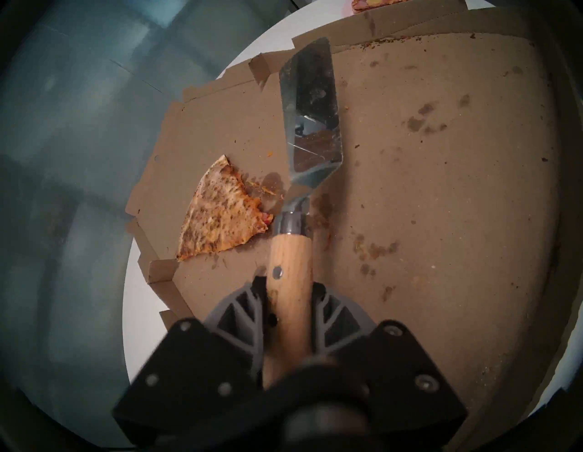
The distance from the camera to the point at (257, 232) exceeds that to the point at (269, 347) by 0.137 m.
Looking through the camera, the point at (332, 301) is about 0.102 m away.
The distance from the camera to the point at (393, 285) comes out to 0.148 m.
From the lens, the point at (260, 220) is about 0.234 m away.
